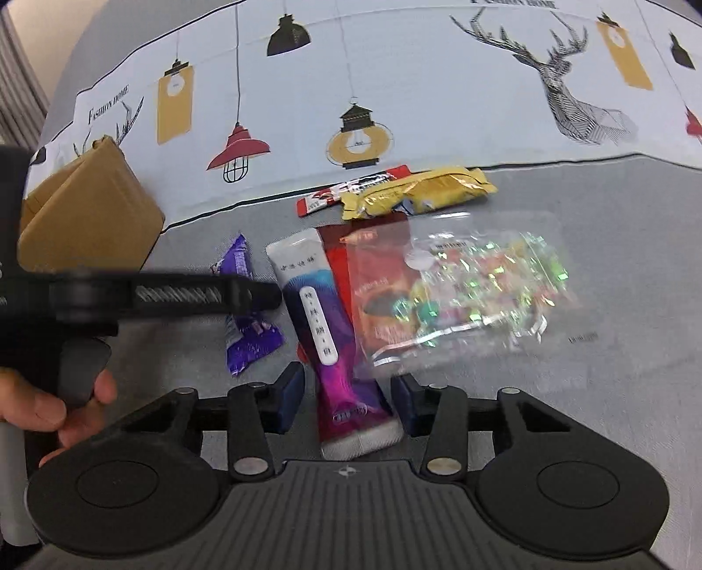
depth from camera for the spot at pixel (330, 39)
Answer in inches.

Around 11.4 in.

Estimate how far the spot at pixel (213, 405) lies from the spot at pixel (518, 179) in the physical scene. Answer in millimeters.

Around 266 mm.

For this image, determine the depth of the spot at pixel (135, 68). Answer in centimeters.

Around 32.6 cm.

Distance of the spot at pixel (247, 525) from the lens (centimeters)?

Around 4.0 cm.

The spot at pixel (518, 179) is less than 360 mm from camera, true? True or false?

True.

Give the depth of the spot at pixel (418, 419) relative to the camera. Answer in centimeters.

Around 9.1 cm.

